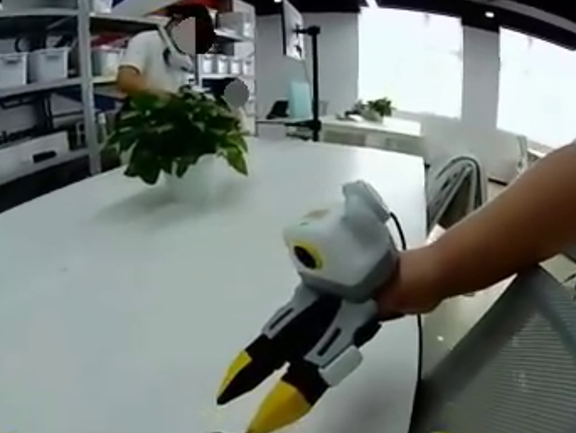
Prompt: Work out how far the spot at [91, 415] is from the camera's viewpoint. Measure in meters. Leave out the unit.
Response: 0.281

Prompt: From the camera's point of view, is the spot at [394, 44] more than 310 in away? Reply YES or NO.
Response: NO

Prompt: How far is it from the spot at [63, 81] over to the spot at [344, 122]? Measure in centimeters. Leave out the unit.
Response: 264.9

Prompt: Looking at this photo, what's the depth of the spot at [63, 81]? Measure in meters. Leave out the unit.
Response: 1.922

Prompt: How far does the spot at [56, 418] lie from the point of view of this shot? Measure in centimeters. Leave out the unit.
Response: 26.6

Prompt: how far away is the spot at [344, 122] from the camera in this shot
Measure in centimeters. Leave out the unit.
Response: 362.6

